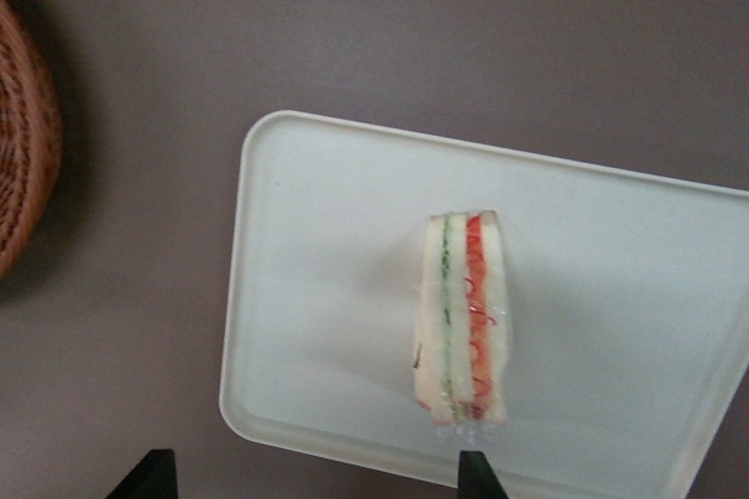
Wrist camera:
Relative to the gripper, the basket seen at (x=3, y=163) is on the left.
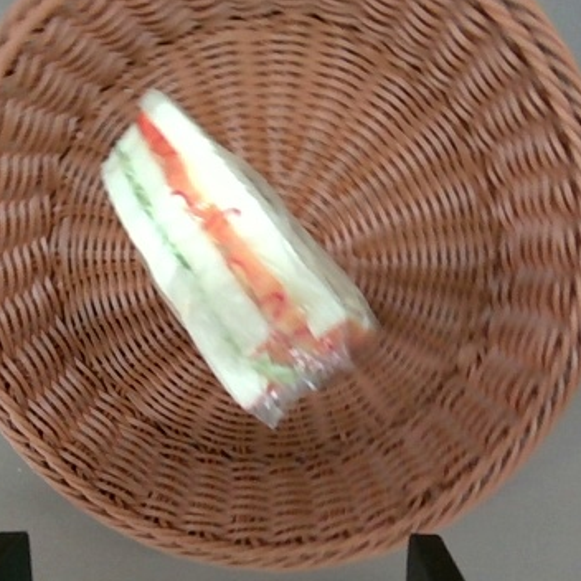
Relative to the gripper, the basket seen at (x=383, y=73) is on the right.
